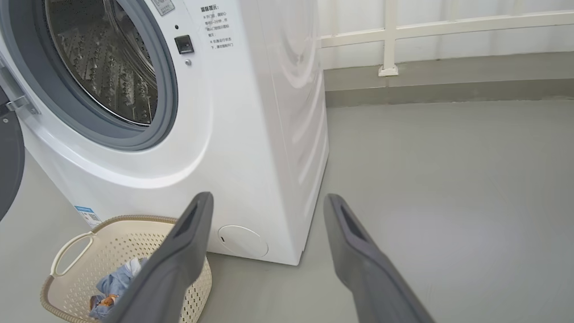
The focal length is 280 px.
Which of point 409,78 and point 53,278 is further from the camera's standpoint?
point 409,78

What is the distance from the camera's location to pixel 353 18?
1.077 m

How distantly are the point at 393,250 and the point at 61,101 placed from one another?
2.309 feet

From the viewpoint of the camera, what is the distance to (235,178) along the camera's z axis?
1.462ft

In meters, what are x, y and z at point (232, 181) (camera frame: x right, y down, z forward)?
(-0.088, 0.033, 0.453)

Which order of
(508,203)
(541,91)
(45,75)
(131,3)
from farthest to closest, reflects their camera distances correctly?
(541,91)
(508,203)
(45,75)
(131,3)

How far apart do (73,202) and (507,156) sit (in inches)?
43.47

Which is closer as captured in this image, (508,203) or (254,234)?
(254,234)

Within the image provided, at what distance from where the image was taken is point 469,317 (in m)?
0.467

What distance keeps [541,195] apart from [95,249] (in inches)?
38.01

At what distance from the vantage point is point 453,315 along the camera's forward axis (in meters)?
0.473

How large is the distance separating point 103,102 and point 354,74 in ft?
3.093

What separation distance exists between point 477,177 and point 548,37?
74.6 cm

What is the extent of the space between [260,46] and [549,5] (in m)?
1.096

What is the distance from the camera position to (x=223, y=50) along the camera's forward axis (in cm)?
32.0

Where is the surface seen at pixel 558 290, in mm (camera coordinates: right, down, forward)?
(439, 208, 475)

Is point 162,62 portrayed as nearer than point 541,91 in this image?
Yes

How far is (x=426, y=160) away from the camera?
0.796 meters

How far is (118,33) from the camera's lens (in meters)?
0.543

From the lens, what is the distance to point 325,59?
120.9 cm

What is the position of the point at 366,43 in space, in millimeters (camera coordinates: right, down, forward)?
(313, -468, 1134)

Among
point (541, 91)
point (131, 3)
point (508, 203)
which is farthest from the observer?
point (541, 91)

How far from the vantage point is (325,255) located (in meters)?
0.599
